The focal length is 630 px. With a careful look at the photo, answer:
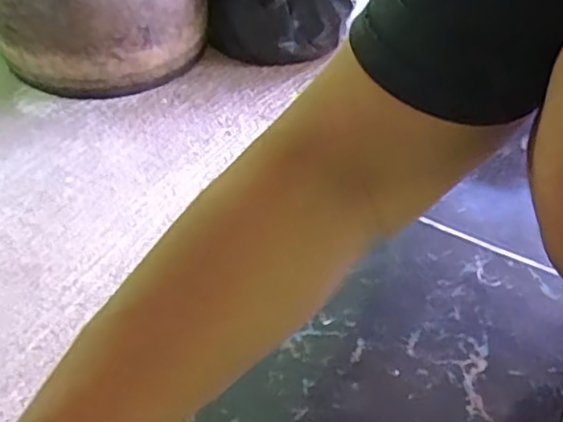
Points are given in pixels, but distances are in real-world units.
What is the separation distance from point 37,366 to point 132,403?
0.26 m

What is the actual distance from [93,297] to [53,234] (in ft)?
0.30

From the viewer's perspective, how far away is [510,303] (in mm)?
528

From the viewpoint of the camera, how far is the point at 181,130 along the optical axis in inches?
27.90

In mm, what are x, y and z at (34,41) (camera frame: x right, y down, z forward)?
(-241, -167, 693)

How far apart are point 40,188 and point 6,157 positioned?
6.8 centimetres

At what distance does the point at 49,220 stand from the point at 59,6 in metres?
0.20

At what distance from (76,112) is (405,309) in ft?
1.43

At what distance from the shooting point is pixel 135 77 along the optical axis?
745 millimetres

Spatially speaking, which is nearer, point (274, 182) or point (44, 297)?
point (274, 182)

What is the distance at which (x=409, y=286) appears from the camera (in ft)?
1.78

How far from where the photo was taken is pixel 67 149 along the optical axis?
0.70 m

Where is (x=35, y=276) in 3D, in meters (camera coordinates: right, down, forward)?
(-0.207, 0.058, 0.581)

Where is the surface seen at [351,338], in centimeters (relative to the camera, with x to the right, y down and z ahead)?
(5.8, 10.6, 51.2)

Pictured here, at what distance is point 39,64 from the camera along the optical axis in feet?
2.37

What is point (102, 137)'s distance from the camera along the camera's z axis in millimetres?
713

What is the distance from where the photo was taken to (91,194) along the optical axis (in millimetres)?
653

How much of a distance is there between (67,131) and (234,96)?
0.18 m

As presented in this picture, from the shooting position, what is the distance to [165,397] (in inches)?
11.59
